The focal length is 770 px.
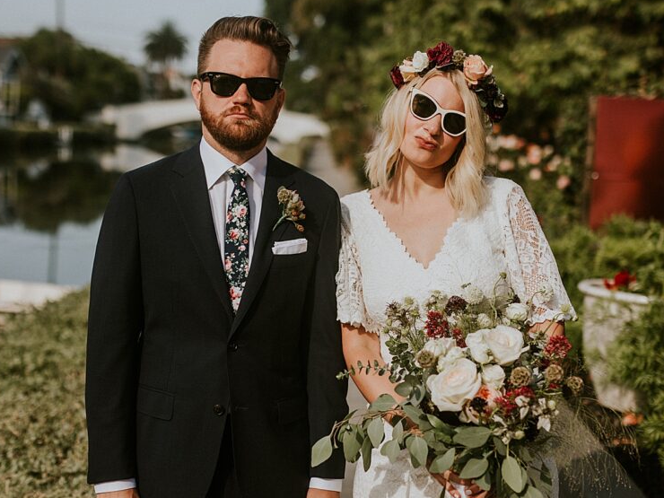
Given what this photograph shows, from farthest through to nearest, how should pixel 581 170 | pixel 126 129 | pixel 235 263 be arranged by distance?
pixel 126 129 → pixel 581 170 → pixel 235 263

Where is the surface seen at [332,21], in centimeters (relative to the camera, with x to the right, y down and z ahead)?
(2, -794, 2714)

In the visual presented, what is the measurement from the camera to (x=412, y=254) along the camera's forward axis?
7.65 feet

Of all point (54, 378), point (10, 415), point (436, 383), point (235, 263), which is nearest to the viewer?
point (436, 383)

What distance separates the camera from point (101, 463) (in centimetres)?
210

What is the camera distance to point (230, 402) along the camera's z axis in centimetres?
214

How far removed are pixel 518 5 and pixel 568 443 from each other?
937cm

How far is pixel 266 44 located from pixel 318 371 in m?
0.96

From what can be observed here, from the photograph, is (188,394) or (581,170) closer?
(188,394)

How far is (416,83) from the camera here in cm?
240

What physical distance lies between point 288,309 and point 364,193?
0.53 meters

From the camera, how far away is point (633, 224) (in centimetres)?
631

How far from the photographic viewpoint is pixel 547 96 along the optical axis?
9841mm

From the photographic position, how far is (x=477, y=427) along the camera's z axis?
1835 millimetres

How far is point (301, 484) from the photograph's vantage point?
2.27m

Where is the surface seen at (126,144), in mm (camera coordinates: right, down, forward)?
(-19010, -9723, 71677)

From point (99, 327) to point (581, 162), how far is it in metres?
7.97

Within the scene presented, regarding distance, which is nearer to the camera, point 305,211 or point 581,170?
point 305,211

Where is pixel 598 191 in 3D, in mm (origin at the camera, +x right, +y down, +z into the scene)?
(2834, -609, 8178)

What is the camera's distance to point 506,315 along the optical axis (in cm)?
199

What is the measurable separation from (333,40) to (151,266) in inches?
1016

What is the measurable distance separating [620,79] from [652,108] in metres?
1.86

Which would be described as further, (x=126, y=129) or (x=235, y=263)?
(x=126, y=129)
